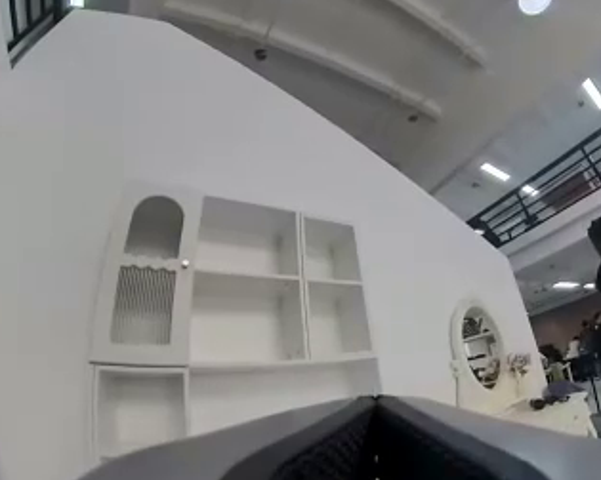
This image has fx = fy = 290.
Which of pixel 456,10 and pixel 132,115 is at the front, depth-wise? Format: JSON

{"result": "pixel 132,115"}

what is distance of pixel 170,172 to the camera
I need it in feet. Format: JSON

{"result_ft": 4.6}

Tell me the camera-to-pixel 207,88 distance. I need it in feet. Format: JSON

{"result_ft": 5.9}

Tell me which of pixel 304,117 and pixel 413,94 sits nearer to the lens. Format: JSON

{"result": "pixel 304,117"}

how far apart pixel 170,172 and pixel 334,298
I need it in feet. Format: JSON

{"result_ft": 3.3}

